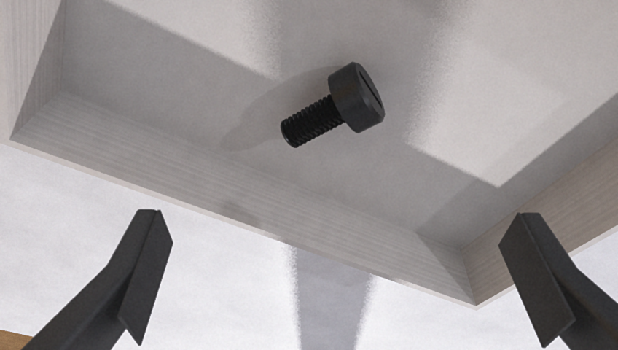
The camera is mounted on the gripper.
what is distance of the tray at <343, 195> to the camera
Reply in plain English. The tray at <343, 195> appears at a camera distance of 9.5 inches.
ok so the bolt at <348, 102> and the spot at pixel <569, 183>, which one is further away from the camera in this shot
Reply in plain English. Seen from the camera, of the bolt at <348, 102> and the spot at pixel <569, 183> the further one is the spot at pixel <569, 183>.
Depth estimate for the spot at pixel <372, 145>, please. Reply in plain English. From the look of it, the spot at pixel <372, 145> is 8.4 inches from the camera.
